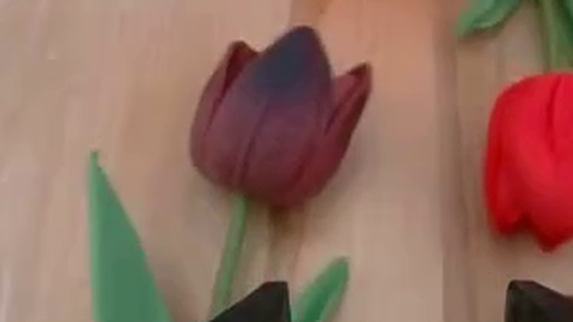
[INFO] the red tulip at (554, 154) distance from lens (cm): 15
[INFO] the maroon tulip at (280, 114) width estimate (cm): 4
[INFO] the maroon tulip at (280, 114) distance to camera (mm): 156
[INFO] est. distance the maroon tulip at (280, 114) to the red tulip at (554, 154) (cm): 7
